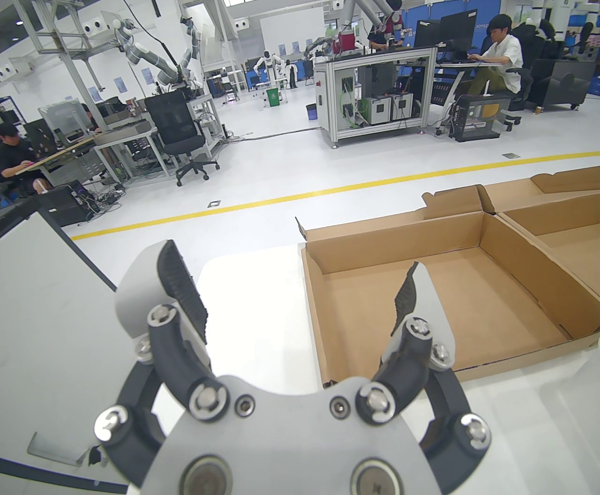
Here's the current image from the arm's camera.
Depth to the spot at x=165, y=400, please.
Looks like 0.28 metres.
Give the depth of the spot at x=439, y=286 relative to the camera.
About 0.34 metres.
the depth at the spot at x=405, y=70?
Maybe 3.24 metres.
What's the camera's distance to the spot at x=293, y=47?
5.20 metres, roughly.
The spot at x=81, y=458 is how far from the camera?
About 0.32 metres from the camera.
